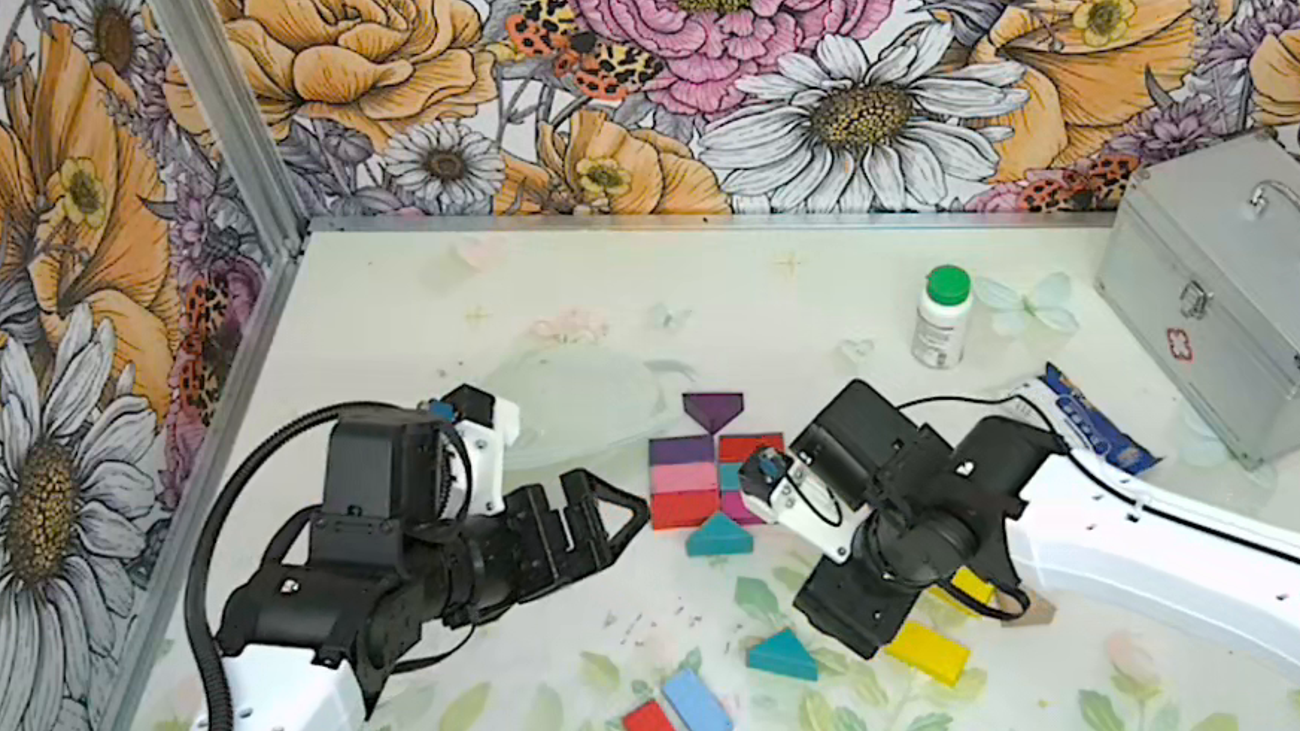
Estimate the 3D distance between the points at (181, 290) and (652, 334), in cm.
44.4
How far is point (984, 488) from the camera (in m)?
0.60
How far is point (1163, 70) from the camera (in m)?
1.13
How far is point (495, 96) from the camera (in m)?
1.15
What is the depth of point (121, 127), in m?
0.97
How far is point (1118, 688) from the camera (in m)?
0.91
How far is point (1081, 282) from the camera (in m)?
1.19
